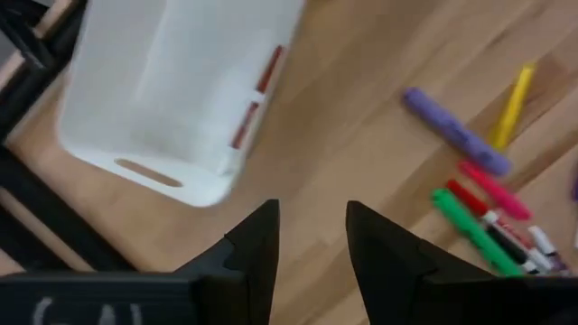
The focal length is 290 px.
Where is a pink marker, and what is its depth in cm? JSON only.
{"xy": [504, 199], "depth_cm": 28.3}
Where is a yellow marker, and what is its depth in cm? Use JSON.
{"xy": [508, 118], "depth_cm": 27.3}
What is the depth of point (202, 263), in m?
0.060
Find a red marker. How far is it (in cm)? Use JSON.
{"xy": [472, 202], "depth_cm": 28.7}
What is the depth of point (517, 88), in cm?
27.1
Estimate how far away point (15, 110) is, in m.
0.289
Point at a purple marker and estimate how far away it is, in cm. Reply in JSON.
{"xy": [489, 158], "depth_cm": 27.1}
